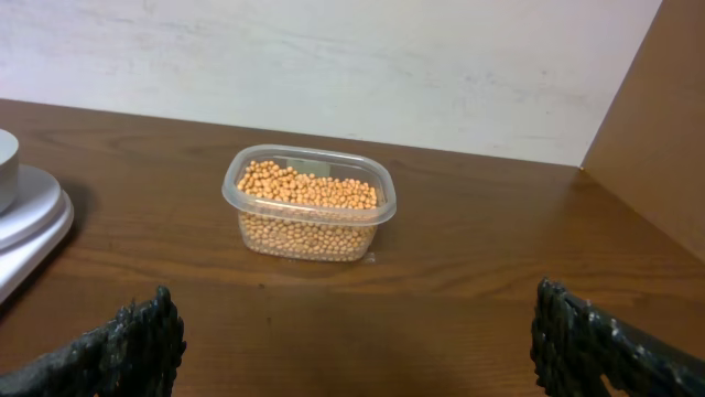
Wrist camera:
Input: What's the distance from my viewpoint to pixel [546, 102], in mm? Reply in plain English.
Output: Along the camera's viewing axis, pixel [546, 102] is 620 millimetres out.
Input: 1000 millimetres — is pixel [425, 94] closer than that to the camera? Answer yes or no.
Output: Yes.
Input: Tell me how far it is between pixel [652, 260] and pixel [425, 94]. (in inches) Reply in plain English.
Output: In the real scene, pixel [652, 260] and pixel [425, 94] are separated by 15.4 inches, point to point.
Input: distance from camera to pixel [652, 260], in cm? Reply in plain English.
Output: Pixel [652, 260] lies at roughly 46.3 centimetres from the camera.
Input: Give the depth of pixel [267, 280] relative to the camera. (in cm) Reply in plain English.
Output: Pixel [267, 280] has a depth from the camera of 32.4 centimetres.
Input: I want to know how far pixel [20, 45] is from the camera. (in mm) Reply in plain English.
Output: Pixel [20, 45] appears at a camera distance of 503 millimetres.
